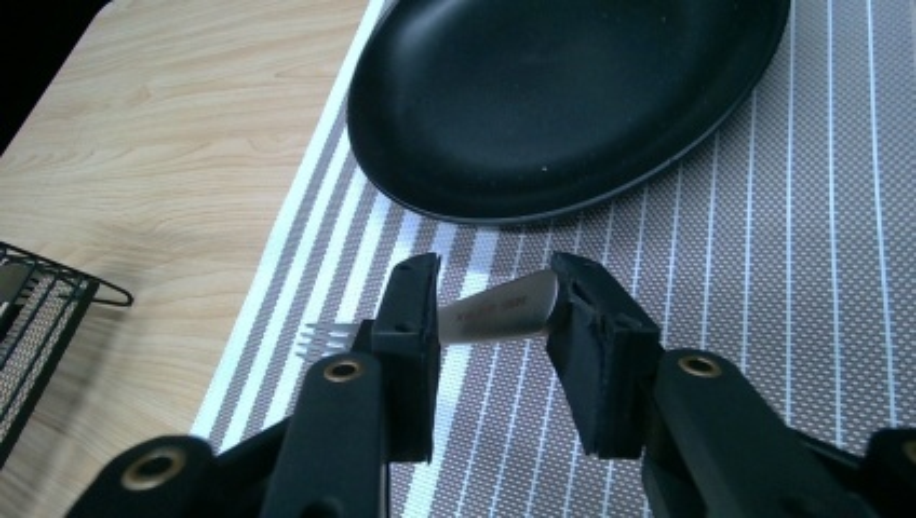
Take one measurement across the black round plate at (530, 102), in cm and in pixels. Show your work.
Real span ≈ 18.4 cm
Edges: (348, 112), (729, 112)
Span in the image = 729 - 348 = 381 px
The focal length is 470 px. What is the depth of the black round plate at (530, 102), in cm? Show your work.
Distance from the camera = focal length × real span / span in the image = 470 × 18.4 / 381 = 22.7 cm
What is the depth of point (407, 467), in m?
0.19
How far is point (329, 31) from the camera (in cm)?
35.7
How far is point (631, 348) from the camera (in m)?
0.07
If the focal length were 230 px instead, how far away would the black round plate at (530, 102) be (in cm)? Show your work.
Distance from the camera = focal length × real span / span in the image = 230 × 18.4 / 381 = 11.1 cm
